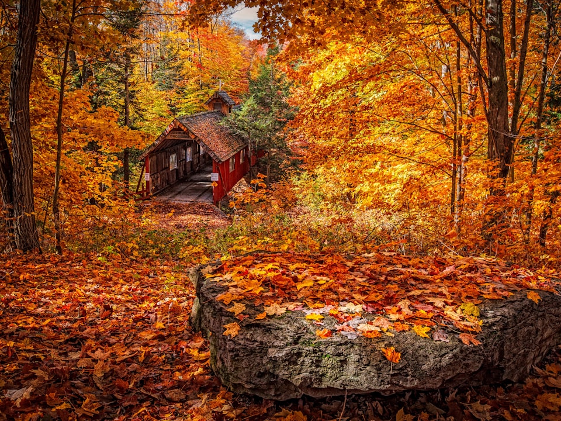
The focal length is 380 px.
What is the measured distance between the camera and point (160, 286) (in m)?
6.38

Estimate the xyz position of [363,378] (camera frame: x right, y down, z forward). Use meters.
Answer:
(0.62, 1.25, 2.82)

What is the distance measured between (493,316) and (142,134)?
33.6 feet

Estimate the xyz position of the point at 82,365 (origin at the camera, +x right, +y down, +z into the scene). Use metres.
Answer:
(-1.74, 1.36, 3.40)

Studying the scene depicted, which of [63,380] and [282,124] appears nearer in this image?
[63,380]

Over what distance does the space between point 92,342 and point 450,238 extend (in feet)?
18.3

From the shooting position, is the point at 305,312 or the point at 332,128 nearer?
the point at 305,312

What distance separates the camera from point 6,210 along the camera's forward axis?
689 cm

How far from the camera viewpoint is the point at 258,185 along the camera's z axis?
2572 centimetres

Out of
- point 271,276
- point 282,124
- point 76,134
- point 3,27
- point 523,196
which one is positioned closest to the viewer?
point 271,276

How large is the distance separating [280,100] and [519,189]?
2121cm

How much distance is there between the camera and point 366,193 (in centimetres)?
1163

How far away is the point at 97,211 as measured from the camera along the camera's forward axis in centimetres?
1110

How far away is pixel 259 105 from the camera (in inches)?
1031

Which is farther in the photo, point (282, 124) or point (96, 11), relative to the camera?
point (282, 124)

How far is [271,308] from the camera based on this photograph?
3.31 m

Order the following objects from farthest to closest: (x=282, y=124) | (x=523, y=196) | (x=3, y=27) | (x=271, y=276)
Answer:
(x=282, y=124), (x=3, y=27), (x=523, y=196), (x=271, y=276)

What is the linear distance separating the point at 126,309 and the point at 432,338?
3.76 m

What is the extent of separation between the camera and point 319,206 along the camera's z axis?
16.4 m

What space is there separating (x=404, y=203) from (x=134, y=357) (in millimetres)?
6897

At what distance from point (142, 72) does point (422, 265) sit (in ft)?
114

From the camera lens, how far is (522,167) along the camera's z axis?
31.0 feet

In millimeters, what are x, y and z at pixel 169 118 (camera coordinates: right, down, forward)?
(-8469, -7018, 29293)
